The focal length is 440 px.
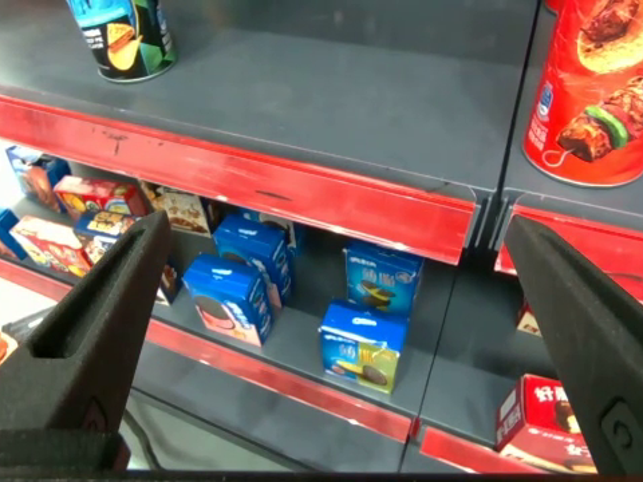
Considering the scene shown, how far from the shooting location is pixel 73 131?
345 millimetres

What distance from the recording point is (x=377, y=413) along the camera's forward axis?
566 millimetres

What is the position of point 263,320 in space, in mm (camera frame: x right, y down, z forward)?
(-77, 106, 584)

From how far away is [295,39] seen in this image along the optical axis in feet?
1.31

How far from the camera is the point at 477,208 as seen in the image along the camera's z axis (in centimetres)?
28.6

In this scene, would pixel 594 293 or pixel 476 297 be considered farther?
pixel 476 297

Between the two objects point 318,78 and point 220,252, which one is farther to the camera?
point 220,252

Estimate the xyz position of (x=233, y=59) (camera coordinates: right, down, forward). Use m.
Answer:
(-0.077, -0.160, 0.384)

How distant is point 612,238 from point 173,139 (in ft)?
0.99

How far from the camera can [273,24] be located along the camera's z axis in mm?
417

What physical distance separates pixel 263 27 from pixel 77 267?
18.60 inches

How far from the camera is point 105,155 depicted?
34.9cm

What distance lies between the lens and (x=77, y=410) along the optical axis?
0.07 meters

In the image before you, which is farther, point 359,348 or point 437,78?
point 359,348

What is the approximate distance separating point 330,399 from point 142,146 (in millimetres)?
404

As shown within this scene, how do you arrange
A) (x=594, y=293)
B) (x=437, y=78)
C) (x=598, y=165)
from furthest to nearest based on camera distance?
(x=437, y=78) > (x=598, y=165) > (x=594, y=293)

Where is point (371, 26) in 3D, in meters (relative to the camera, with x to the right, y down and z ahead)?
(0.047, -0.200, 0.407)

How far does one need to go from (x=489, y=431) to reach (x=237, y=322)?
33.9cm

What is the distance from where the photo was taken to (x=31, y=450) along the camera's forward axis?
0.06m

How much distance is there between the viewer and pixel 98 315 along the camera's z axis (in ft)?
0.27

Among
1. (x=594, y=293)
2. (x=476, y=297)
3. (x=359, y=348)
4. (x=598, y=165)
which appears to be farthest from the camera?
(x=476, y=297)

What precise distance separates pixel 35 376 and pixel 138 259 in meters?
0.03

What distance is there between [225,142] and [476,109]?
0.19 meters
